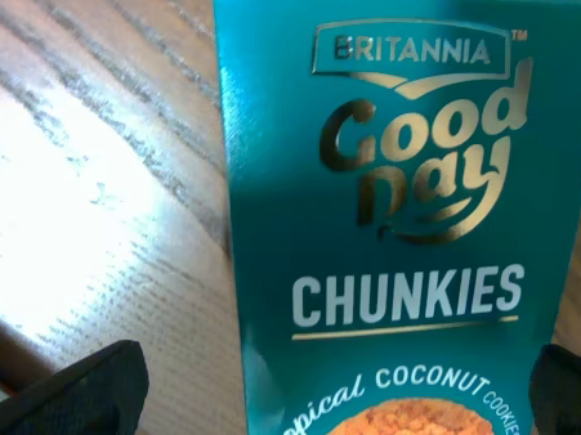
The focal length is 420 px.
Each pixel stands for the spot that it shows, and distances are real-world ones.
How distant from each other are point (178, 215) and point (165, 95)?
0.112ft

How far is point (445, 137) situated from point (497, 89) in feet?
0.045

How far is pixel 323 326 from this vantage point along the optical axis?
9.4 cm

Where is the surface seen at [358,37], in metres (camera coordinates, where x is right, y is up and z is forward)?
(0.012, 0.032, 0.073)

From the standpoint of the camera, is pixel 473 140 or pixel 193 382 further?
pixel 193 382

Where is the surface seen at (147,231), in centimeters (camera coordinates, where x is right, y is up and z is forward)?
(-4.2, -0.4, 12.9)

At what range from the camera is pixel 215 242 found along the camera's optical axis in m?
0.131

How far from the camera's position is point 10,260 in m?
0.131

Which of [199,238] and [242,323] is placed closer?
[242,323]

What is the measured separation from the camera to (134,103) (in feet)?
0.383

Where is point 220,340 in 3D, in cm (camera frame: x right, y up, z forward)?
(-2.3, -4.1, 14.3)

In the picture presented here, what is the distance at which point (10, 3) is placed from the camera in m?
0.108

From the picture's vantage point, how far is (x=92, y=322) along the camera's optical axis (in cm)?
13.9

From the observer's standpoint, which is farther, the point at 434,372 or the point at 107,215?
the point at 107,215

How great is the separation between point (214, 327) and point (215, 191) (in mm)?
47

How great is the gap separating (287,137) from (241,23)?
0.021 metres

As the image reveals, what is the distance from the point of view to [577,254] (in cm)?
13.8

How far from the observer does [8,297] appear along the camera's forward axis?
13.5 centimetres

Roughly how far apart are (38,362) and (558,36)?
0.559ft

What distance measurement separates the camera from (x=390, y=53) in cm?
7.5

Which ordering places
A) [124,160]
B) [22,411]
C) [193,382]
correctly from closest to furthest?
1. [22,411]
2. [124,160]
3. [193,382]

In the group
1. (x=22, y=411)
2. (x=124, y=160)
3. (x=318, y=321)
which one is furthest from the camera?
(x=124, y=160)

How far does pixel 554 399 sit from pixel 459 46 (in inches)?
2.88
